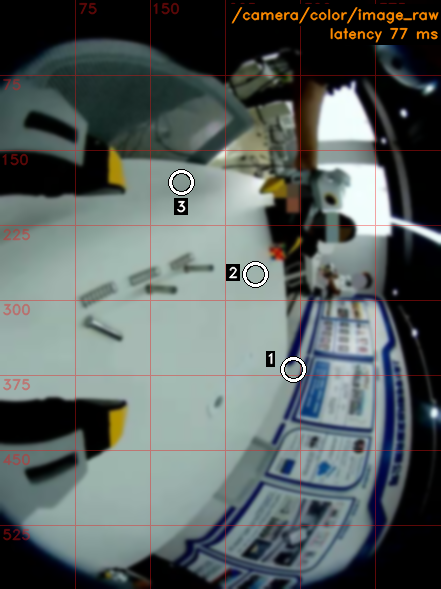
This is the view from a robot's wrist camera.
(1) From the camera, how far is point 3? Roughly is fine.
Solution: Point 3 sits about 33 centimeters away.
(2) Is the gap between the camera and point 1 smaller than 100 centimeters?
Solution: nope
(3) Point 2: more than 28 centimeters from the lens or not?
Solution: yep
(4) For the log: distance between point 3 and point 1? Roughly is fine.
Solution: About 288 centimeters, straight-line.
